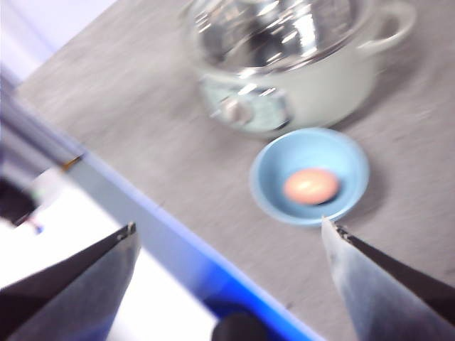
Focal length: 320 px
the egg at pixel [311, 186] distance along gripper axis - 0.217 m.
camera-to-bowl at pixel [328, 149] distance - 0.384 m.
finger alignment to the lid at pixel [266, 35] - 0.050 m to the right, then 0.085 m up.
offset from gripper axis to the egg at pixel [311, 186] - 0.090 m to the right, then 0.077 m down.
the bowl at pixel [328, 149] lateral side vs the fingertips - Right.
